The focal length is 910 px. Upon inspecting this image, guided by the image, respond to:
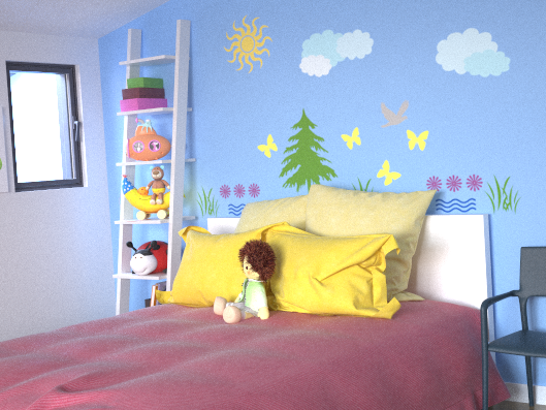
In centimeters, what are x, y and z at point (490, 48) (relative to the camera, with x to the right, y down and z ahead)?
(92, -66, 384)

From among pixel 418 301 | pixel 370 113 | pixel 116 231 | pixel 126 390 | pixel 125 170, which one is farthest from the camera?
pixel 116 231

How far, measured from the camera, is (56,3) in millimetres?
4569

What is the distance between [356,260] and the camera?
356 cm

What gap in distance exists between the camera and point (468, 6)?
389 cm

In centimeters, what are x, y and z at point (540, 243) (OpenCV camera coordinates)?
(111, 16, 378)

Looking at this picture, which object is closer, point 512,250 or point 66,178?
point 512,250

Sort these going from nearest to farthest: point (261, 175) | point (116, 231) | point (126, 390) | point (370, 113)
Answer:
1. point (126, 390)
2. point (370, 113)
3. point (261, 175)
4. point (116, 231)

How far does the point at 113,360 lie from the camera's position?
9.98ft

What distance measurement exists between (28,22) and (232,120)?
46.0 inches

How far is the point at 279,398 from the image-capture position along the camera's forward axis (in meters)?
2.70

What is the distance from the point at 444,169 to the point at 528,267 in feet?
1.92

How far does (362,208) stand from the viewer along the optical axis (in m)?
3.93

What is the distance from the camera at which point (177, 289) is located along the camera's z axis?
4089 millimetres

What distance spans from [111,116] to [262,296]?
2058 millimetres

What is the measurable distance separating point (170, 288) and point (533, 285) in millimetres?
1858

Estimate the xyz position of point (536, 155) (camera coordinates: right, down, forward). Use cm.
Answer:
(109, -21, 376)

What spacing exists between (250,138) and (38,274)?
1364 mm

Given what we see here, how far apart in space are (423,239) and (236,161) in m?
1.17

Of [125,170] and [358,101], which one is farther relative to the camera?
[125,170]

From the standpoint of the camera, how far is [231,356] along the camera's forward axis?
9.66ft

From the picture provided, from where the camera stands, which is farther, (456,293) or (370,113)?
(370,113)

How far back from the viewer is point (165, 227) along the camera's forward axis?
200 inches
